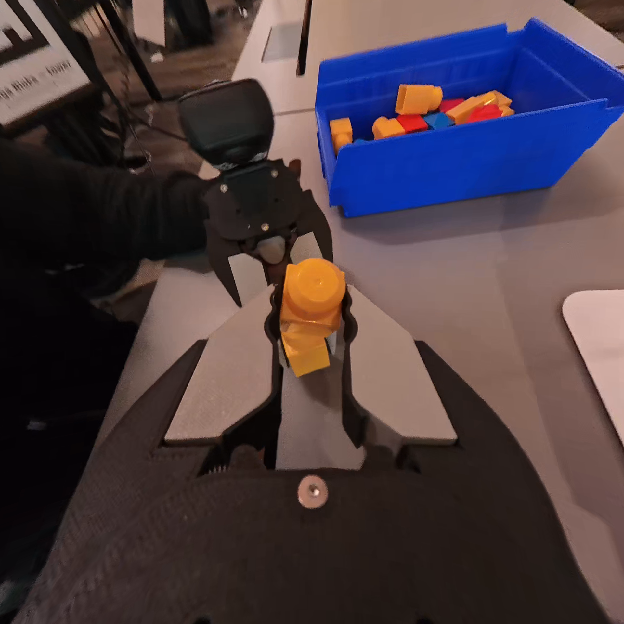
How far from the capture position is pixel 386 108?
1.332 feet

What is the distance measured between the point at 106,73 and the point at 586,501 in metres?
4.581

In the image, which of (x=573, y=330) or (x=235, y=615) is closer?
(x=235, y=615)

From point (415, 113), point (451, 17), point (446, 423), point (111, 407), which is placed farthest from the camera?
point (451, 17)

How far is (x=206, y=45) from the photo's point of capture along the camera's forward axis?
10.147ft

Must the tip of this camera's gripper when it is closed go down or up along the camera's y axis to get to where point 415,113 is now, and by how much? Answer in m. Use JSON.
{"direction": "up", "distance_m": 0.275}

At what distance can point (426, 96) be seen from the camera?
369 millimetres

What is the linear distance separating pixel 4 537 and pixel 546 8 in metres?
1.319

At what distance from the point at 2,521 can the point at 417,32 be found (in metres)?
1.114

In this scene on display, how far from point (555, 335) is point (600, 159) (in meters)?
0.288

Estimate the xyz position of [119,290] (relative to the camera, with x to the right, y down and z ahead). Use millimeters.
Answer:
(-1012, -112, 1376)

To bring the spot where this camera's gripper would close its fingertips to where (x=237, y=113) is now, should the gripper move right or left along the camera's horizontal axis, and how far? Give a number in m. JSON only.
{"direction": "left", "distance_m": 0.034}

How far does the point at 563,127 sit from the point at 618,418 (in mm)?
269

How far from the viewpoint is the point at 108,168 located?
337mm

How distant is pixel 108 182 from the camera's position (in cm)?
32.2

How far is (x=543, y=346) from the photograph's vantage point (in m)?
0.239

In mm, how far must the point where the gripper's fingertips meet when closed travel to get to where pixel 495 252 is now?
257

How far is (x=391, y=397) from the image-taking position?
0.240 feet

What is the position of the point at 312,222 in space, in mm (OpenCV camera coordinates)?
(1, -72, 209)

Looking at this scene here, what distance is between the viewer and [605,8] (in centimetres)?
220.7

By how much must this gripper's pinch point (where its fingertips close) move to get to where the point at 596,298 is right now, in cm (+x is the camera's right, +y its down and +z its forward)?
(27.4, 0.1, 9.9)

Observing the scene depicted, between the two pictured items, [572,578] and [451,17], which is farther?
[451,17]

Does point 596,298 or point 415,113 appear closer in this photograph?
point 596,298

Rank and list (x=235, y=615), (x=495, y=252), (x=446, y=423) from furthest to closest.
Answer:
(x=495, y=252), (x=446, y=423), (x=235, y=615)

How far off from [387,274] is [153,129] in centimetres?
281.3

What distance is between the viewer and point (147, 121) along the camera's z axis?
2.304m

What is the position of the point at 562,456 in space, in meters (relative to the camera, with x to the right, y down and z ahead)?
(0.191, 0.110, 0.200)
